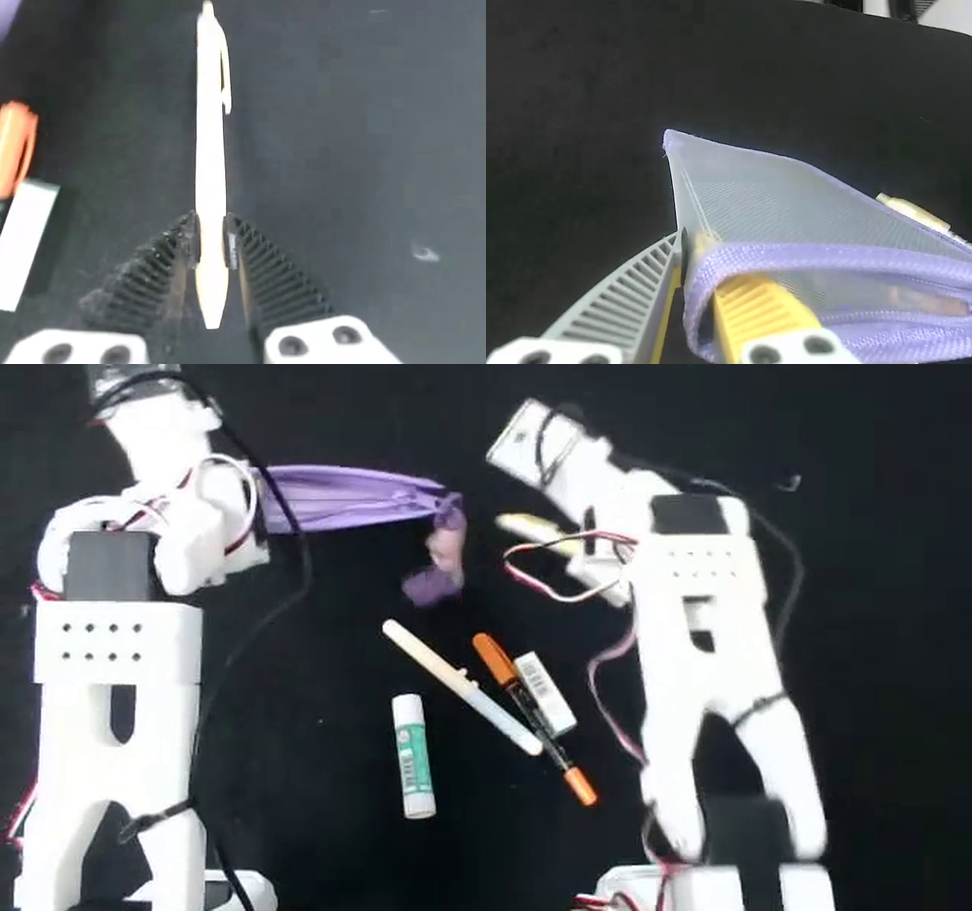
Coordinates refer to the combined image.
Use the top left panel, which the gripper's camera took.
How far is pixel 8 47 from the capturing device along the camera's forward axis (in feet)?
0.537

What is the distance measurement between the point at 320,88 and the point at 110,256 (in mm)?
157

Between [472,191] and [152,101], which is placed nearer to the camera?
[152,101]

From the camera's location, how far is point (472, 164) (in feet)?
0.850

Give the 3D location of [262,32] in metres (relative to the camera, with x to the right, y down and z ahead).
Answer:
(0.011, -0.084, 0.195)

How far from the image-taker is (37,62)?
0.168m

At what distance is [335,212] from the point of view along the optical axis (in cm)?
23.1

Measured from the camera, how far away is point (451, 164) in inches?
9.96

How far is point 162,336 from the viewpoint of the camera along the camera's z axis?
0.083 meters

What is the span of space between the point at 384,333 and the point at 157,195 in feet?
0.649

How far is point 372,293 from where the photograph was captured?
0.252m

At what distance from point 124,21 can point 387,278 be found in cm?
23.7

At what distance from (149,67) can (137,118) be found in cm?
2.7

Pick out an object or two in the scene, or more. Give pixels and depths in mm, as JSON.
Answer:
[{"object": "pale yellow pen", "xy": [212, 151], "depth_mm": 152}]

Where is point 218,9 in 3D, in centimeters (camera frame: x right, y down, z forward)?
(-1.3, -9.2, 18.7)

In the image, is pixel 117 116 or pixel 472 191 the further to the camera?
pixel 472 191

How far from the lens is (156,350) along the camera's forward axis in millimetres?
79
